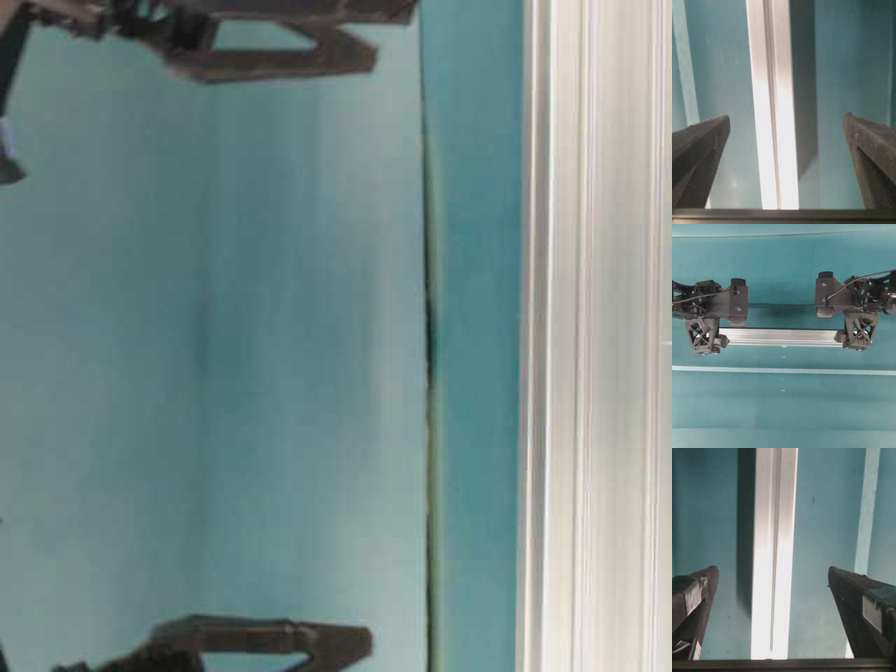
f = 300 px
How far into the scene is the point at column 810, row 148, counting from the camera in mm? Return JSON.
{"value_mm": 286}
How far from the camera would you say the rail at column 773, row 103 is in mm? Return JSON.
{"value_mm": 221}
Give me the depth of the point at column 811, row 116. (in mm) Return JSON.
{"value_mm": 278}
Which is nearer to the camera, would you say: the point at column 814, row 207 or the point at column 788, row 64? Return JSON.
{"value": "point at column 788, row 64"}
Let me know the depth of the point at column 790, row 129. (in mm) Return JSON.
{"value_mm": 227}
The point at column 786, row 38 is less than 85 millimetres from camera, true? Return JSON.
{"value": false}
